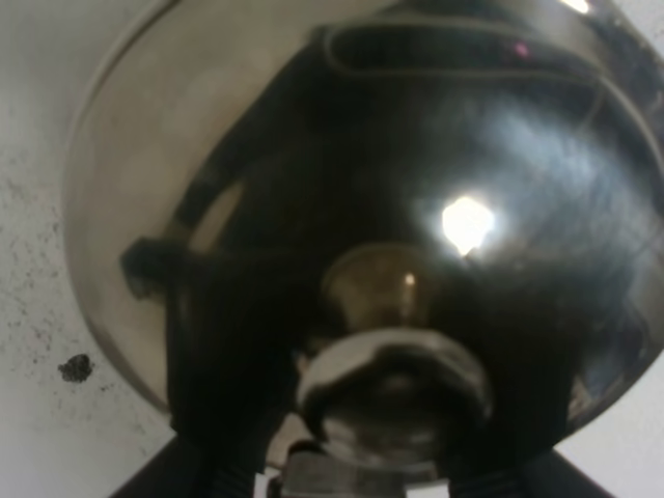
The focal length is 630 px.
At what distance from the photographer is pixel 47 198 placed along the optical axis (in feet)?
0.545

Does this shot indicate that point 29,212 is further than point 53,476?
No

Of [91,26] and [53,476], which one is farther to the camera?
[53,476]

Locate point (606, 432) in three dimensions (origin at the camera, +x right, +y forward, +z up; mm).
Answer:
(84, 200, -56)

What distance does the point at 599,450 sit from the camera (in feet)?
0.666

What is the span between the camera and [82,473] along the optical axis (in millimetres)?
207

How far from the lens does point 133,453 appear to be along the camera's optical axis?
0.203 metres

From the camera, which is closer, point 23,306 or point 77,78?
point 77,78

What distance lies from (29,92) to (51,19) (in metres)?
0.019

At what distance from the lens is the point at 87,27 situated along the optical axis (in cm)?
14.8

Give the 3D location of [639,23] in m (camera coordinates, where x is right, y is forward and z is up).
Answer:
(0.070, 0.146, 0.053)

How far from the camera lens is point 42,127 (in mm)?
158

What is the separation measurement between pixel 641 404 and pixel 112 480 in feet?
0.557

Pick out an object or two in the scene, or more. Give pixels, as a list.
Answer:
- lid knob [396,399]
- teapot [312,156]

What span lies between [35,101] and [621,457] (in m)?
0.200

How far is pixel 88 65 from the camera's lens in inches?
5.97

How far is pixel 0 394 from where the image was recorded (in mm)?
193

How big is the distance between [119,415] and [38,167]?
8.0 cm
